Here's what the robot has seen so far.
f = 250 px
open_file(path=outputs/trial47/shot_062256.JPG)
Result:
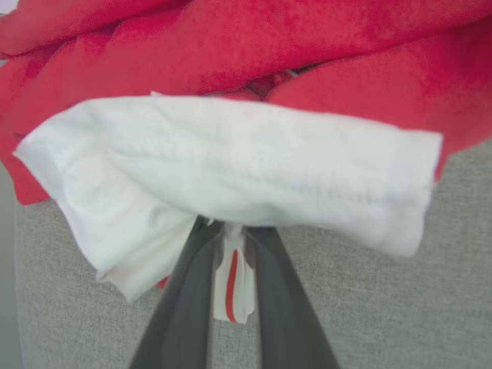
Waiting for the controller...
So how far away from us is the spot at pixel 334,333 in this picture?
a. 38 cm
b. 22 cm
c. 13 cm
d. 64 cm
c

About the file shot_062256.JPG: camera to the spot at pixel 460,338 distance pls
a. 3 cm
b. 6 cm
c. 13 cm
c

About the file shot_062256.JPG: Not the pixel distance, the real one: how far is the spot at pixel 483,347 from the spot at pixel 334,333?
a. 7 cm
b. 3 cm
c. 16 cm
a

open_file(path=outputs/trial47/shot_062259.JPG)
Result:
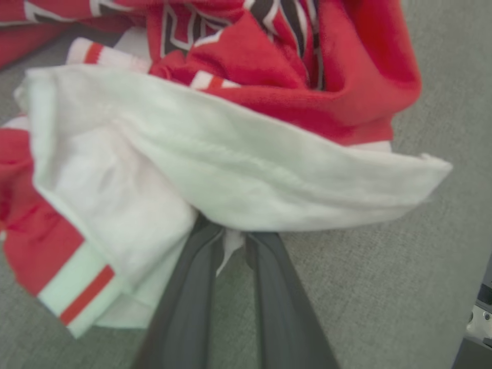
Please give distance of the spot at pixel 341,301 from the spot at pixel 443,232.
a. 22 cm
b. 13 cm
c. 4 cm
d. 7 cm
d

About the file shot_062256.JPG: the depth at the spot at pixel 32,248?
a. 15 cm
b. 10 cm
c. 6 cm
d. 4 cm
a

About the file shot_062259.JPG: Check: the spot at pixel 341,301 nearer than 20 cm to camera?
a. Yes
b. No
a

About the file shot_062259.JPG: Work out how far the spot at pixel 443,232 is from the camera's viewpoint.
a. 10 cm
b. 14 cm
b

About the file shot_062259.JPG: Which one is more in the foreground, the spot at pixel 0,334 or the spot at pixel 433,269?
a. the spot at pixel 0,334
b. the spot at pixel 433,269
a

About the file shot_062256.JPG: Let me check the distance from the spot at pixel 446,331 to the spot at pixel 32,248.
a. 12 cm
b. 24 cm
b

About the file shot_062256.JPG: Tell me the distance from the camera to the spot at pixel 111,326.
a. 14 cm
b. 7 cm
a

